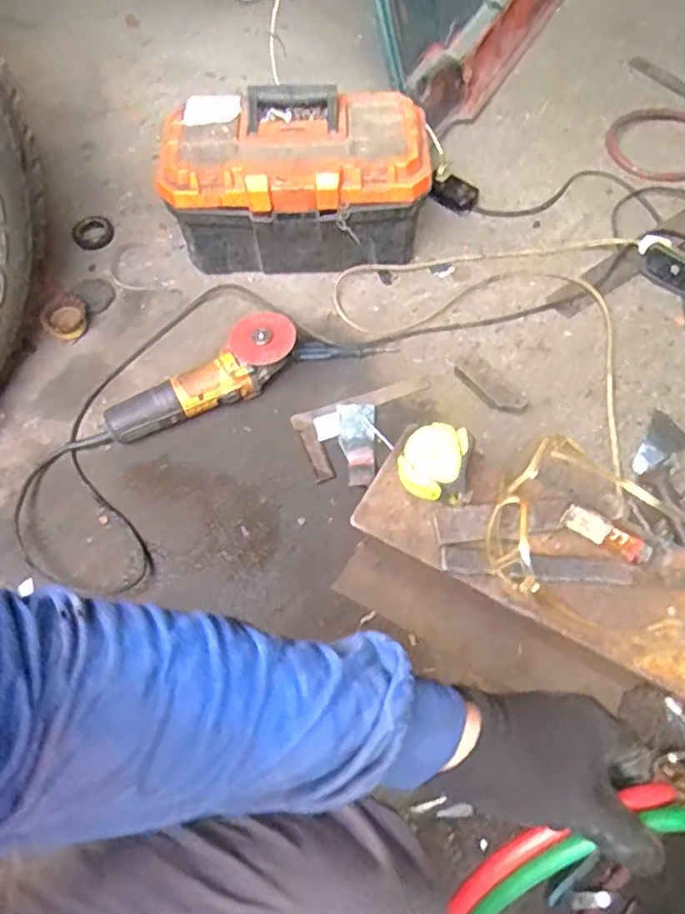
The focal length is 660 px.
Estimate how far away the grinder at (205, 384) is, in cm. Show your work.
Opposite edges: (116, 442), (293, 323)
Actual size ≈ 30.0 cm
Size in pixels = √((293 - 116)² + (442 - 323)²) = 213 px
Distance = focal length · actual size / size in pixels = 660 · 30.0 / 213 = 93.0 cm
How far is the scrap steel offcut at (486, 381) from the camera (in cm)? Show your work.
Opposite edges: (461, 356), (520, 413)
Actual size ≈ 11.8 cm
Size in pixels = √((520 - 461)² + (413 - 356)²) = 82 px
Distance = focal length · actual size / size in pixels = 660 · 11.8 / 82 = 95.0 cm
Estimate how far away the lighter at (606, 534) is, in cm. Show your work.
Opposite edges: (564, 511), (650, 558)
Actual size ≈ 8.5 cm
Size in pixels = √((650 - 564)² + (558 - 511)²) = 98 px
Distance = focal length · actual size / size in pixels = 660 · 8.5 / 98 = 57.2 cm
